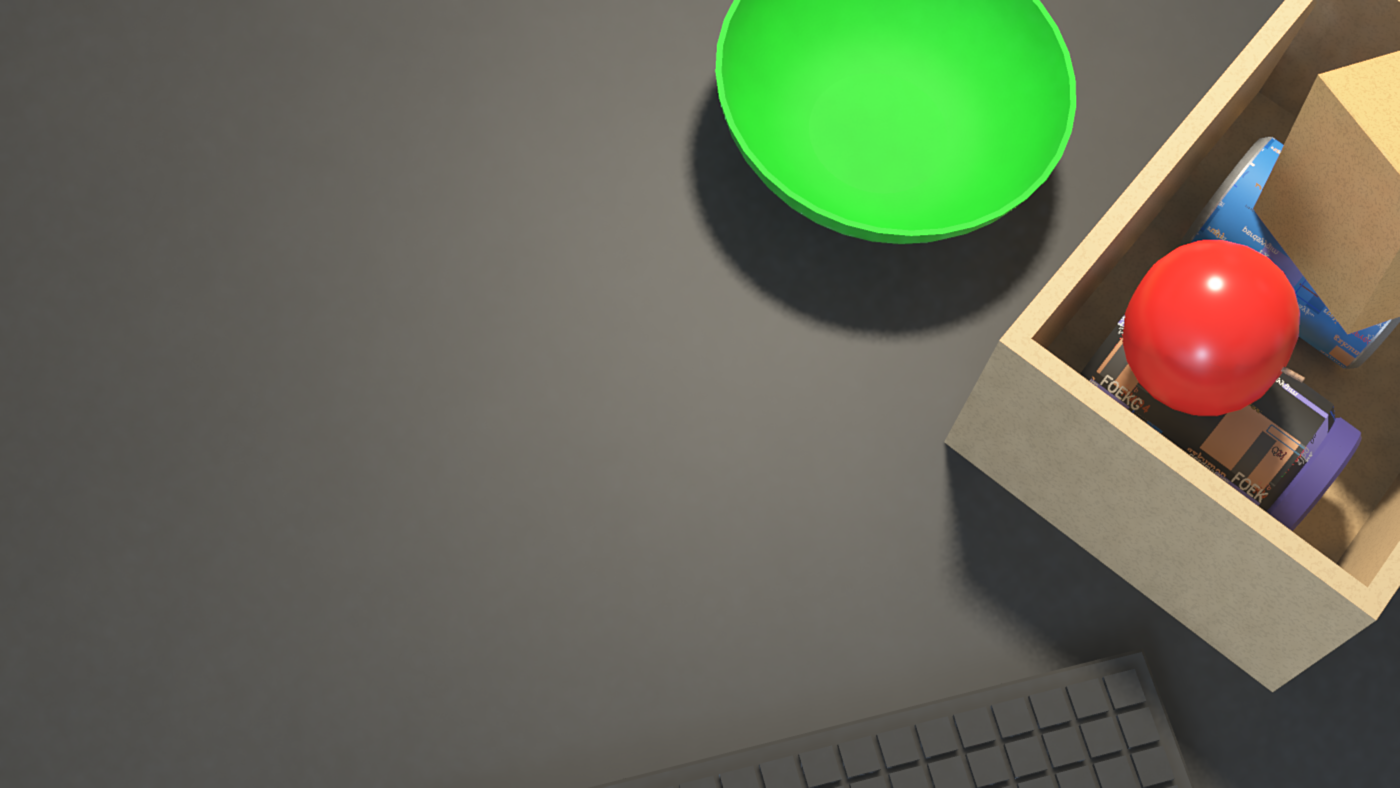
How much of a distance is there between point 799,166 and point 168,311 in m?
0.336

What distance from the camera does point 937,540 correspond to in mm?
916

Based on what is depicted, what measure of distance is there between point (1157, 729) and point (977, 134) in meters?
0.334

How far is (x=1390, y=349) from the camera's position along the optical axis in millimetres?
978

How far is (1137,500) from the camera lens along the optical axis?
0.851 meters

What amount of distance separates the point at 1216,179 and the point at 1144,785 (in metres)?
0.346

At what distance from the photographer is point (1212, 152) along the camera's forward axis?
1.019m

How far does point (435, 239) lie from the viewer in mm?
959

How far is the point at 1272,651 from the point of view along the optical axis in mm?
869

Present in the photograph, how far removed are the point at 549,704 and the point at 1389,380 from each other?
471mm

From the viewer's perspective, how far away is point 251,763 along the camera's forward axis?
0.843 metres

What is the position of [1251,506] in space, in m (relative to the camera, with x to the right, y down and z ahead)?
(0.241, 0.049, 0.806)

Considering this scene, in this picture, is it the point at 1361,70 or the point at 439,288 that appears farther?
the point at 439,288

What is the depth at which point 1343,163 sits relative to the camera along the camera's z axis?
849 millimetres

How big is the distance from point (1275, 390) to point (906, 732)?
0.238m

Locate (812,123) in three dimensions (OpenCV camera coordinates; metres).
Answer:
(0.061, -0.147, 1.003)

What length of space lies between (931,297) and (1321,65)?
0.248 m

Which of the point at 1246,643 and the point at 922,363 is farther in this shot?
the point at 922,363

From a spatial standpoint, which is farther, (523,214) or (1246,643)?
(523,214)

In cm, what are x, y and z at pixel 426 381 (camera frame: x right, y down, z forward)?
(-13.7, -0.6, 92.6)

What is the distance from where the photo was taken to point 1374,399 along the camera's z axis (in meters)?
0.965
